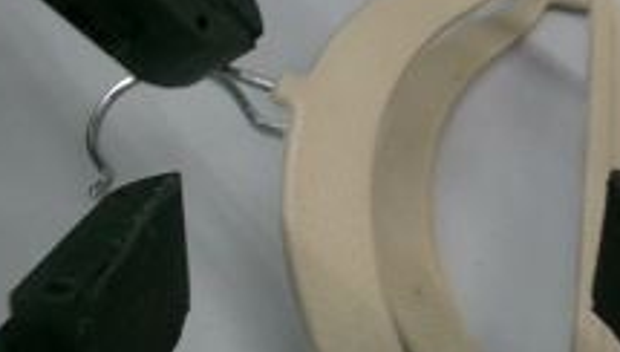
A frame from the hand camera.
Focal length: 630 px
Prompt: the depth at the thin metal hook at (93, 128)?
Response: 7.3 inches or so.

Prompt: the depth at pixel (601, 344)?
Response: The camera is 5.6 inches from pixel (601, 344).

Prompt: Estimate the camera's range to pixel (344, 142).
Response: The camera is 4.9 inches from pixel (344, 142).

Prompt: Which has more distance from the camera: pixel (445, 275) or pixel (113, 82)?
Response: Pixel (113, 82) is the farther one.

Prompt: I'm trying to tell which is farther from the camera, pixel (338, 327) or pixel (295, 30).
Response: Pixel (295, 30), I'd say.

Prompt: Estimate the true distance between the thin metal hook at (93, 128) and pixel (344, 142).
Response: Looks like 3.7 inches.

